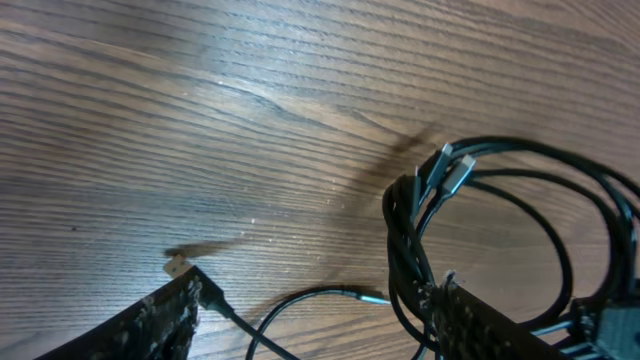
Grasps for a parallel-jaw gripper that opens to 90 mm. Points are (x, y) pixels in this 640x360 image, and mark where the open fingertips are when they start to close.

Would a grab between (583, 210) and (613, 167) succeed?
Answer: No

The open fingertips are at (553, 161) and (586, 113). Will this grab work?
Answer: No

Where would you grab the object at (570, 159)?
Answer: [[568, 176], [583, 153]]

